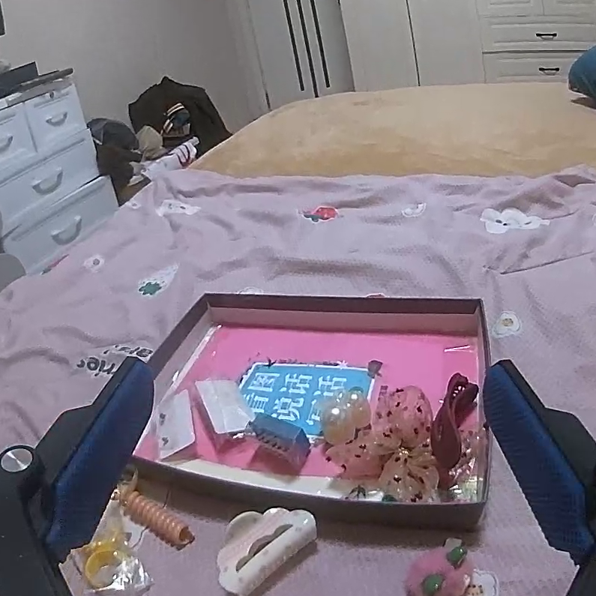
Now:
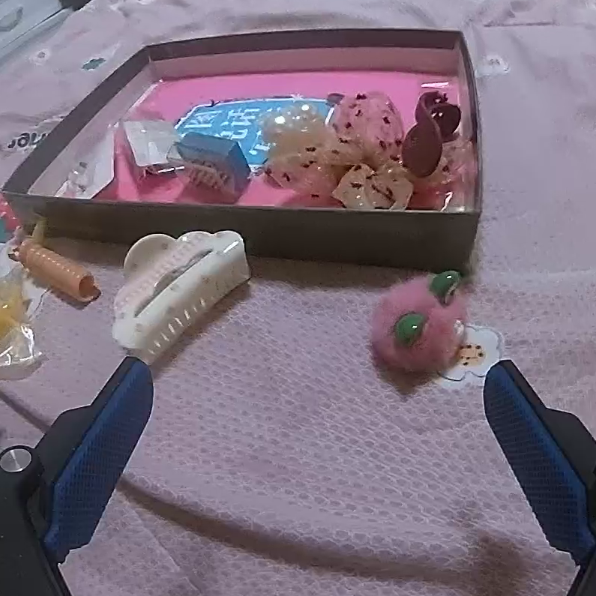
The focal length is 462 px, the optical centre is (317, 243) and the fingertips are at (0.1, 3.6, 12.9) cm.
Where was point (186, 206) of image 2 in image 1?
[261, 477]
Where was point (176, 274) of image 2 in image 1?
[265, 542]
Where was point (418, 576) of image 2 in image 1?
out of view
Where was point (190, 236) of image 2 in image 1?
[273, 512]
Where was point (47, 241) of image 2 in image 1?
[140, 485]
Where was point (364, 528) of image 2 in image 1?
out of view
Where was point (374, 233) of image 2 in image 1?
[409, 514]
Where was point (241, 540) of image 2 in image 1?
out of view
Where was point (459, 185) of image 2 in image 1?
[474, 455]
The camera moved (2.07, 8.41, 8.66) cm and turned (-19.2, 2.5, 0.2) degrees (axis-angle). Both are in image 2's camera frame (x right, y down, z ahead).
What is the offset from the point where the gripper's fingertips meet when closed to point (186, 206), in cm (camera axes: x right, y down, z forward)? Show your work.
In image 1: (261, 477)
Lens distortion: too large to triangulate
Depth ≈ 22.4 cm
Right of the camera ≈ -6.6 cm
Down from the camera ≈ -1.8 cm
From the fingertips = (right, down, depth) − fingertips = (-6.6, -1.8, 22.4) − (0.1, 3.6, 12.9) = (-6.7, -5.4, 9.5) cm
If I closed now, would that point be between the fingertips? no
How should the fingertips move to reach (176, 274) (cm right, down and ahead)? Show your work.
In image 1: (265, 542)
Lens distortion: too large to triangulate
Depth ≈ 21.0 cm
Right of the camera ≈ -6.7 cm
Down from the camera ≈ 1.5 cm
From the fingertips = (right, down, depth) − fingertips = (-6.7, 1.5, 21.0) − (0.1, 3.6, 12.9) = (-6.8, -2.1, 8.1) cm
If I closed now, would that point be between the fingertips? no
